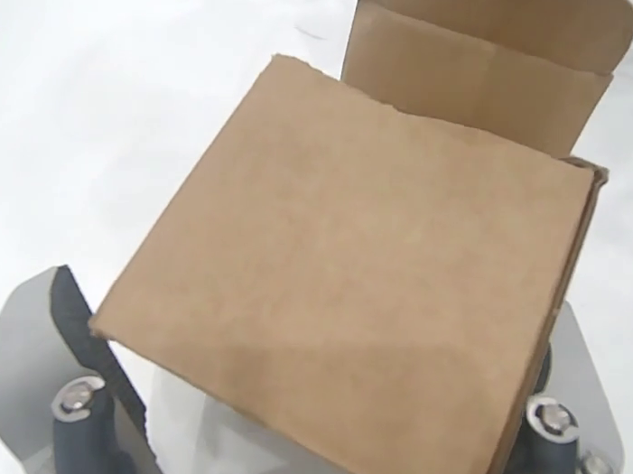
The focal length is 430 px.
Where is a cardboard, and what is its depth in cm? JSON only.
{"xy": [358, 271], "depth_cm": 9.3}
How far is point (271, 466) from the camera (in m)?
0.152
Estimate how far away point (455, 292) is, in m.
0.091
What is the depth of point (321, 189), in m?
0.101
